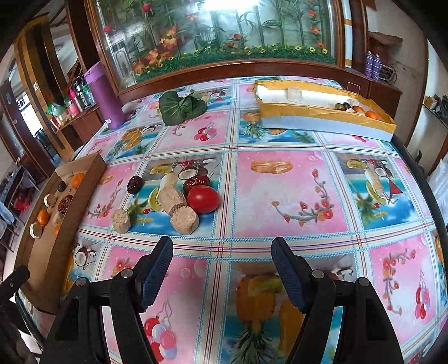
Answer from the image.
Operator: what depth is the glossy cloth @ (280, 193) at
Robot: Somewhere near 0.19 meters.
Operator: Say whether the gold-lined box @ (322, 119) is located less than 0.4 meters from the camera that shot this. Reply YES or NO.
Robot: YES
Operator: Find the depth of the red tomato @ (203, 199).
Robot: The depth is 0.17 meters.
